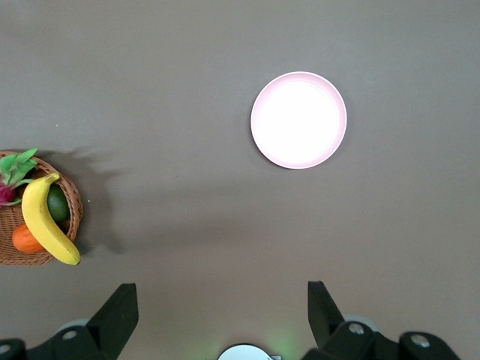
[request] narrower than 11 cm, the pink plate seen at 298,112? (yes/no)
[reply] No.
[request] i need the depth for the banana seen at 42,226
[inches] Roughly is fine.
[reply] 22 in.
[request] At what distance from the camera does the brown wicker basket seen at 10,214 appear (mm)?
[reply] 652 mm.
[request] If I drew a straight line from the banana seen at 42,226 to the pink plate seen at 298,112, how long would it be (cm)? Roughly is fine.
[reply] 56 cm.
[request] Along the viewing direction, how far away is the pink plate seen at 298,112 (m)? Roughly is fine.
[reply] 0.60 m.
